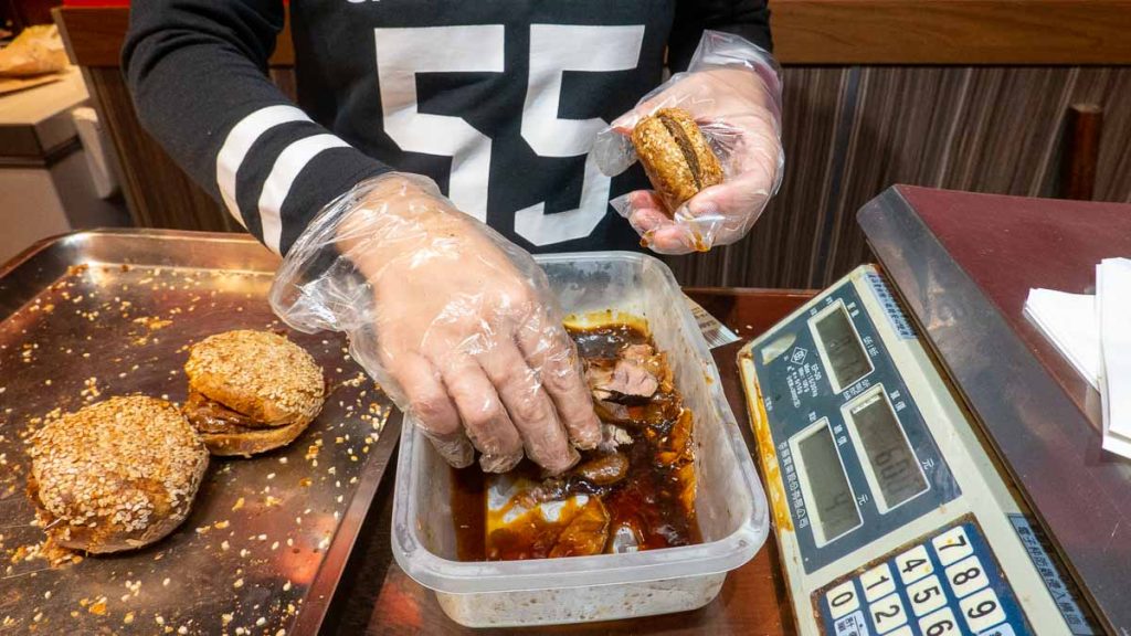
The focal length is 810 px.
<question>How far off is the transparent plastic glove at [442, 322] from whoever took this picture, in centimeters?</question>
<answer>approximately 39.3 cm</answer>
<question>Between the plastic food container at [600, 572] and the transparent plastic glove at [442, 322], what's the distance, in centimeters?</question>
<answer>approximately 13.7 cm</answer>
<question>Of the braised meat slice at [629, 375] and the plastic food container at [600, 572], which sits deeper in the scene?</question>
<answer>the braised meat slice</answer>
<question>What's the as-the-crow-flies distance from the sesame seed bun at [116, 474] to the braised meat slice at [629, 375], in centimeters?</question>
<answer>approximately 30.8 cm</answer>
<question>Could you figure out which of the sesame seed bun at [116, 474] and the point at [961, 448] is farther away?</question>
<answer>the sesame seed bun at [116, 474]</answer>
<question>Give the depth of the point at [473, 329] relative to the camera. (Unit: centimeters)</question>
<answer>approximately 39.4 cm</answer>
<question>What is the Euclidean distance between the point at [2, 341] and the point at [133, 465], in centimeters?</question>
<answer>approximately 21.4 cm</answer>
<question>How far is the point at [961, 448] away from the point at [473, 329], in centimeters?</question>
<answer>approximately 22.7 cm</answer>
